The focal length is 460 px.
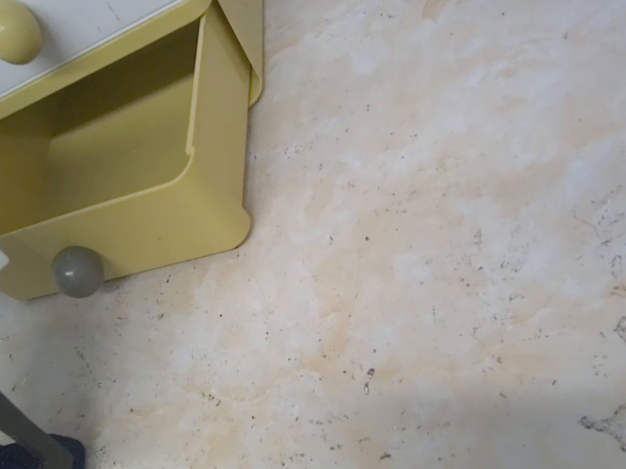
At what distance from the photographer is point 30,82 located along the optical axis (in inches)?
12.20

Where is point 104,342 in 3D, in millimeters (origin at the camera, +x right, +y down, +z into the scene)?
(-128, 63, 273)

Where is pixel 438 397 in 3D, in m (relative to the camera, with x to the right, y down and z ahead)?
(0.053, 0.065, 0.189)

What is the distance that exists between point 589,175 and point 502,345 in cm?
8.2

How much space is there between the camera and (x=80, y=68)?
11.96 inches

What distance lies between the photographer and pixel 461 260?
0.216 metres

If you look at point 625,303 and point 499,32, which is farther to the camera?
point 499,32

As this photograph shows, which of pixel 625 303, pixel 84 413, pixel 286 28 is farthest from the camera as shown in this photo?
pixel 286 28

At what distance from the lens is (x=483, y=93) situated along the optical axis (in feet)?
0.848

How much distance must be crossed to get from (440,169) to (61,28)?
225 millimetres

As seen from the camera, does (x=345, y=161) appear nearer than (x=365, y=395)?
No

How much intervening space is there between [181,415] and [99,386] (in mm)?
64

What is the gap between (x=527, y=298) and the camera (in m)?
0.197

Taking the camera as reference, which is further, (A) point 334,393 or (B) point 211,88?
(B) point 211,88

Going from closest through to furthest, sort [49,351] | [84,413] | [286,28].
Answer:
[84,413]
[49,351]
[286,28]

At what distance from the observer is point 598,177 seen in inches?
8.37

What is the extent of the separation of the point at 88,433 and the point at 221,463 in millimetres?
92

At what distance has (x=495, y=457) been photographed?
169 millimetres

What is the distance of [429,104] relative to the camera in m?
0.269

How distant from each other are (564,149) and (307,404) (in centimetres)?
16.2

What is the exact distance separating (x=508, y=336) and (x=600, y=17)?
6.41 inches

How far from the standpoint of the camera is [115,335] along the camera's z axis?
27.3cm

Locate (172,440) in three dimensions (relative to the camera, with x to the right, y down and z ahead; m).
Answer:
(-0.073, 0.100, 0.223)
